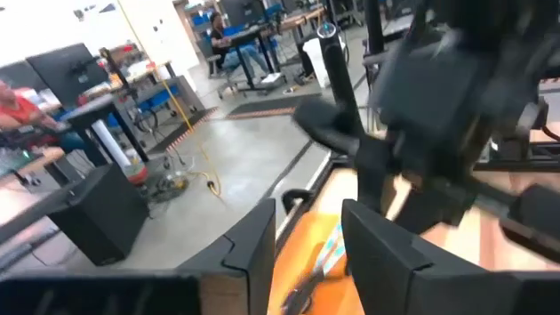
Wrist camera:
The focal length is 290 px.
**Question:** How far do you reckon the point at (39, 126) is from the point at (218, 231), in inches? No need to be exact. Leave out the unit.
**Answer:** 77

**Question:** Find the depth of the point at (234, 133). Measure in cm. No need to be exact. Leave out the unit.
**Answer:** 370

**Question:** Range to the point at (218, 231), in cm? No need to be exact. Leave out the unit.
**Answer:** 214

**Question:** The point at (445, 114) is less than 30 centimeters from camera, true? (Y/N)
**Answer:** Y

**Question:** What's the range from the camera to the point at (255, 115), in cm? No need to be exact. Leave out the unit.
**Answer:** 400

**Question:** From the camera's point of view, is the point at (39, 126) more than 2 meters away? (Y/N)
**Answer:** Y

